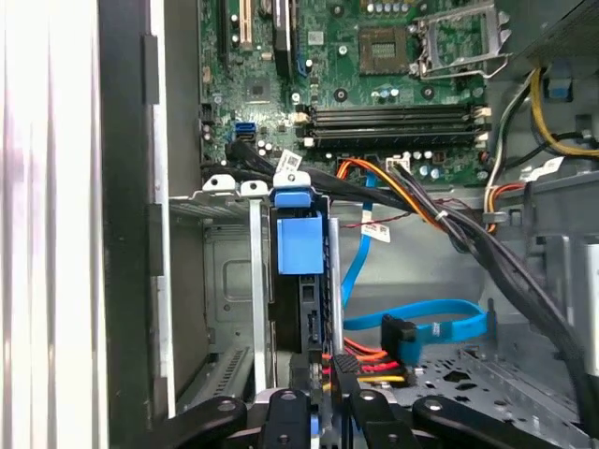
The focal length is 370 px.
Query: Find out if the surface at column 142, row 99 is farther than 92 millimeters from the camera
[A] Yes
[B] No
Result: [A]
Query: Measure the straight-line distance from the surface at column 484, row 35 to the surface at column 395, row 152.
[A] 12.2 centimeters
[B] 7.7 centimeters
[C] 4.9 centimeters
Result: [A]
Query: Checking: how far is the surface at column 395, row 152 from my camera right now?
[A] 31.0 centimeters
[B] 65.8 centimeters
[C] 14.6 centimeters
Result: [A]
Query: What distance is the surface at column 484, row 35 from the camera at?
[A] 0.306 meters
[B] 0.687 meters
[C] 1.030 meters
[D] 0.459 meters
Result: [A]
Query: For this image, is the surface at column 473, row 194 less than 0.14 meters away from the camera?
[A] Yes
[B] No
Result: [B]
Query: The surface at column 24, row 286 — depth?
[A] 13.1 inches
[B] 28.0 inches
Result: [A]
